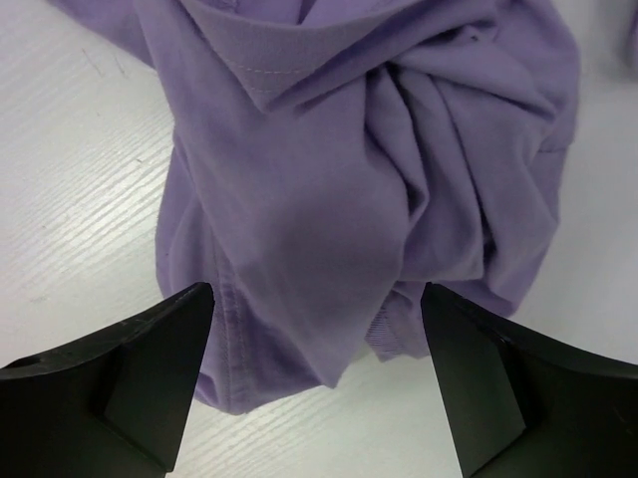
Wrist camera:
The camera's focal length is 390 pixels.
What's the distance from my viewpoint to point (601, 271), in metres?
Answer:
about 0.196 m
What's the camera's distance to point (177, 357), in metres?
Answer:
about 0.116 m
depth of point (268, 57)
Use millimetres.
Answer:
about 131 mm
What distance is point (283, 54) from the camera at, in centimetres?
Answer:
about 13.0 cm
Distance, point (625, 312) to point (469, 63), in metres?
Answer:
about 0.155 m
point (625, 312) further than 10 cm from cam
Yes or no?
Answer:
yes
